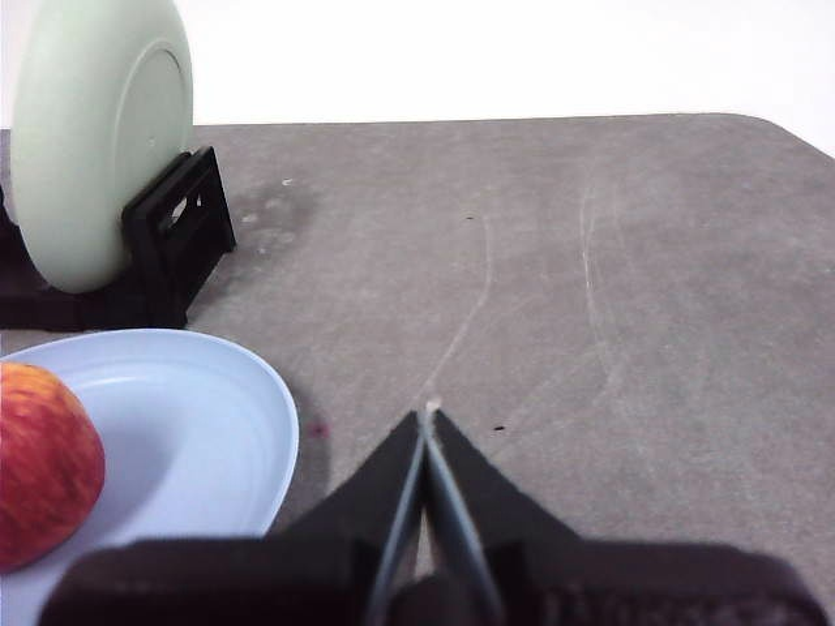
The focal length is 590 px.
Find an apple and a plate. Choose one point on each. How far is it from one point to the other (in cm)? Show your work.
Apple: at (39, 463), depth ≈ 20.4 cm
Plate: at (196, 431), depth ≈ 28.9 cm
Difference in the image plane ≈ 2.2 cm
Depth difference = 28.9 − 20.4 = 8.5 cm
Straight-line distance = √(difference in the image plane² + depth difference²) = √(2.2² + 8.5²) = 8.8 cm
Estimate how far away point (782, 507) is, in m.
0.246
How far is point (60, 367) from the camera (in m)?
0.306
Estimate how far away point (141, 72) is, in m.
0.311
